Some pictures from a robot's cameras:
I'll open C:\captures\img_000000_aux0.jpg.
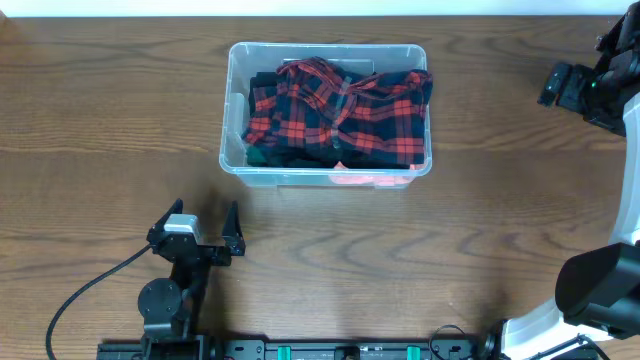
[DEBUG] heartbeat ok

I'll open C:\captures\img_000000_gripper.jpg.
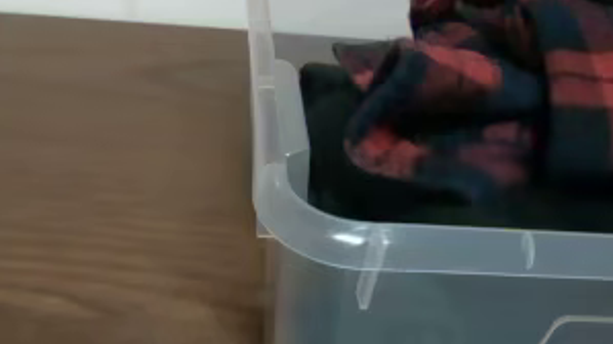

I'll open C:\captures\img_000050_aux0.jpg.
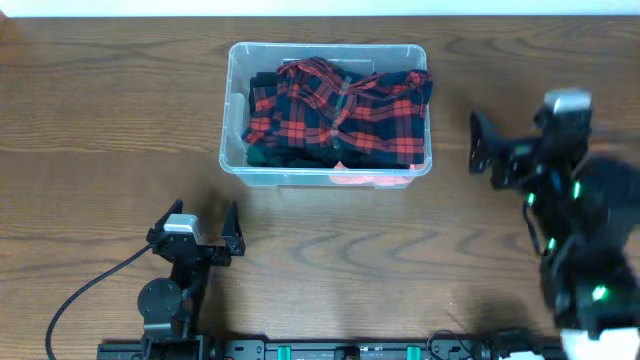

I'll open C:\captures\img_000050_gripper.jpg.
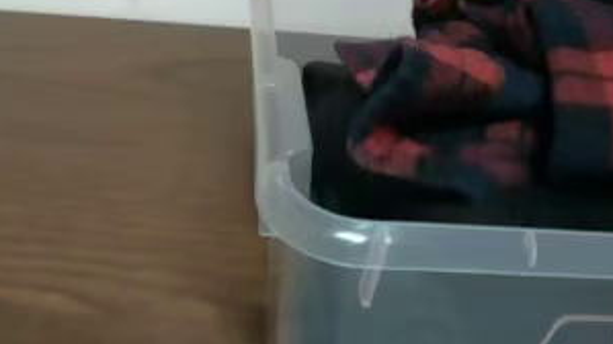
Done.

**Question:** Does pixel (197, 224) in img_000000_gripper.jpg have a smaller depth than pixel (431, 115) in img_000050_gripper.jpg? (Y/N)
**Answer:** N

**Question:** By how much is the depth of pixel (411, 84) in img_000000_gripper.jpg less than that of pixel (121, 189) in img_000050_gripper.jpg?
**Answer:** 0.154 m

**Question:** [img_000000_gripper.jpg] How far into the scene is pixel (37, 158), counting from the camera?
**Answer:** about 0.406 m

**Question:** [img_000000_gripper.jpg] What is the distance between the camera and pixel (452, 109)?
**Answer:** about 0.244 m

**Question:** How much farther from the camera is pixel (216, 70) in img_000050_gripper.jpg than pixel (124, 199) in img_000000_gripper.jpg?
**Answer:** 0.145 m

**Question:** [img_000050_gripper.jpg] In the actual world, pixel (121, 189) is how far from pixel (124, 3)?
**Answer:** about 0.256 m

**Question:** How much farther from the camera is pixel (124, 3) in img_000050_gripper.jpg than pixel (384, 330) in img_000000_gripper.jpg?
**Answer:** 0.368 m

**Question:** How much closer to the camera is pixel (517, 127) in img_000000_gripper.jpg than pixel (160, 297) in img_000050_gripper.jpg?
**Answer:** 0.083 m

